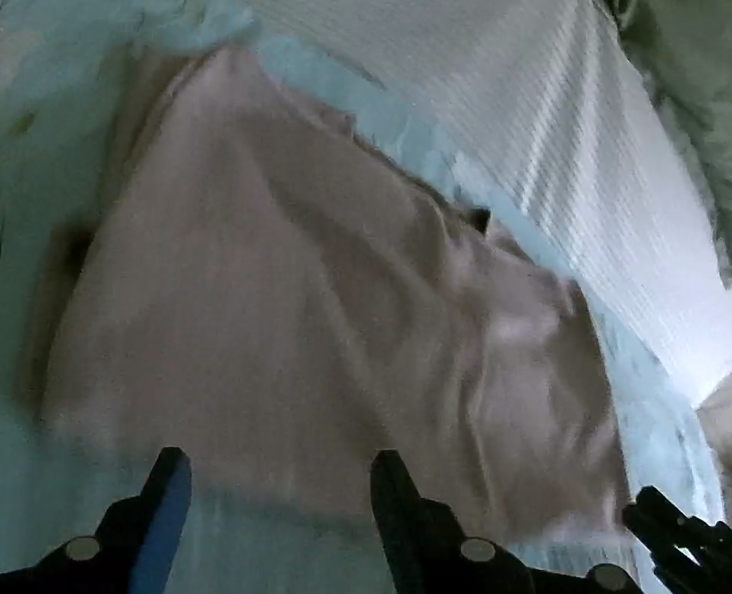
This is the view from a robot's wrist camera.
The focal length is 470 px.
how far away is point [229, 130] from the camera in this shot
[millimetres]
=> Around 273 mm.
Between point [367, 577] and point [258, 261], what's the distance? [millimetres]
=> Around 158 mm.
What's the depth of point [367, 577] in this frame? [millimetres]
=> Around 172 mm.
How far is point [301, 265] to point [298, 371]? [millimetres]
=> Around 63 mm.
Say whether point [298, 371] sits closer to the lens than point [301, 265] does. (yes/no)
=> Yes.
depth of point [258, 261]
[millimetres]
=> Around 231 mm.
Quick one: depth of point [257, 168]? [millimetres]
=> Around 269 mm.
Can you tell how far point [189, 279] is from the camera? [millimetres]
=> Around 196 mm.
